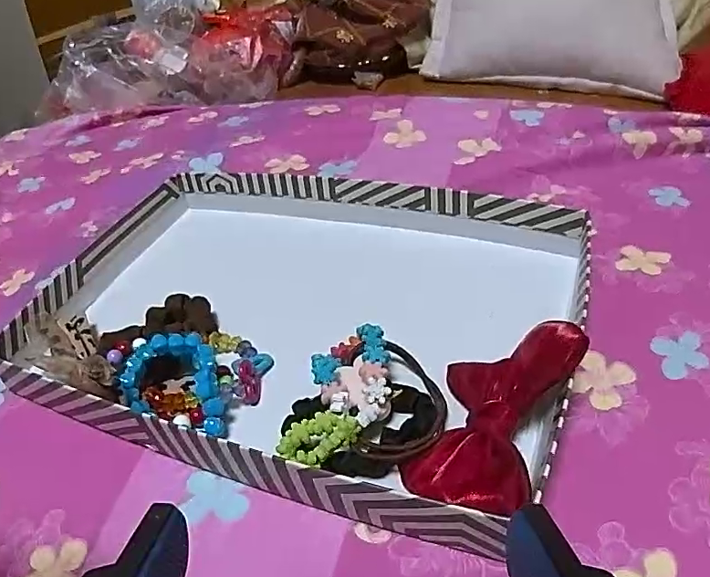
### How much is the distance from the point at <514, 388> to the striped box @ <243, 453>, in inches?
4.8

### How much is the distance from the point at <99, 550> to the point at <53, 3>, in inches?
55.5

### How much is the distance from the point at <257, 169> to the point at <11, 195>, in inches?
13.0

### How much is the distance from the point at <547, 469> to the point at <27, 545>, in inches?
9.7

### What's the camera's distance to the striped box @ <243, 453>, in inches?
8.7

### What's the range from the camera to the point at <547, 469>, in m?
0.193

